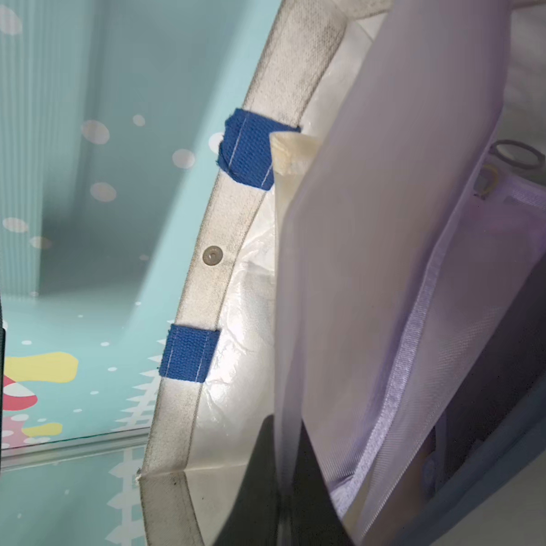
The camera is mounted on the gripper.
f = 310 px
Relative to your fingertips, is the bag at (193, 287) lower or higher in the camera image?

higher

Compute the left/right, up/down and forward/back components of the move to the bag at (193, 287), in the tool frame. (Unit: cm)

left: 6.7 centimetres / down: 2.1 centimetres / forward: 12.3 centimetres

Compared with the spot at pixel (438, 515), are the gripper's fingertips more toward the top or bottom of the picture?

top

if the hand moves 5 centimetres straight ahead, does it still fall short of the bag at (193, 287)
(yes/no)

yes

